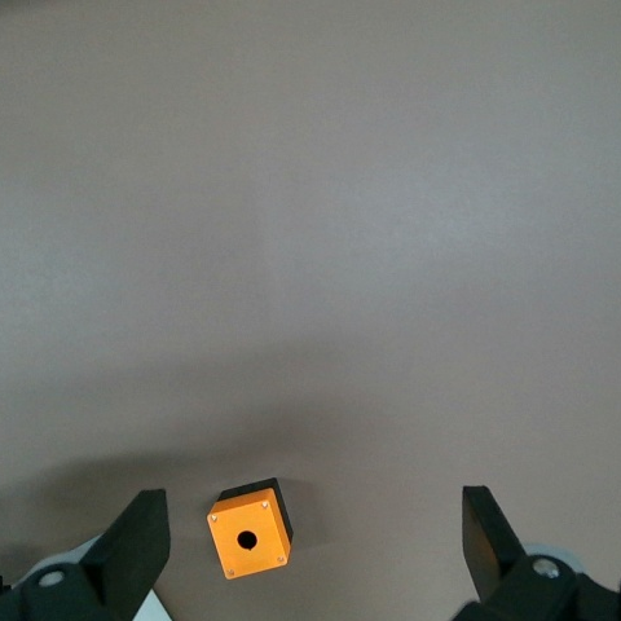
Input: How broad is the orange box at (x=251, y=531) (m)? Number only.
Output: 0.087
